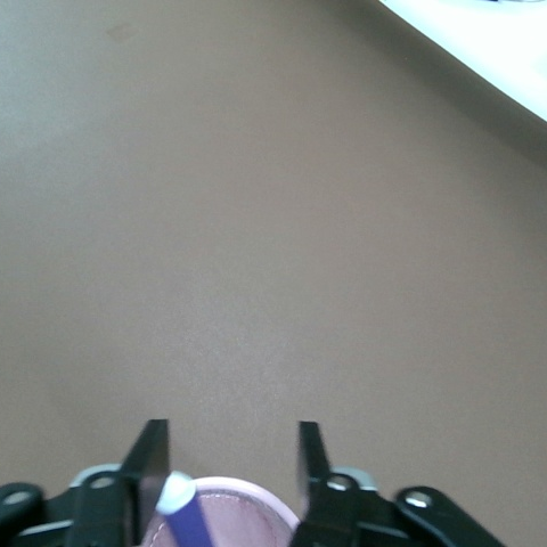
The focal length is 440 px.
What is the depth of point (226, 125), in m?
0.403
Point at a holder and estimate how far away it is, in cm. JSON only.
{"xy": [259, 494], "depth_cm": 26.4}
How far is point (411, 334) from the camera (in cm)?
32.4
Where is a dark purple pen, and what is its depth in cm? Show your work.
Pixel: (186, 519)
Edges: (163, 518), (200, 507)
Size in the image = √((200 − 163)² + (518 − 507)²) = 39 px
True size ≈ 2.0 cm
Distance from the camera = focal length × true size ÷ size in the image = 440 × 2.0 ÷ 39 = 22.6 cm
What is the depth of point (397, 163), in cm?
39.8
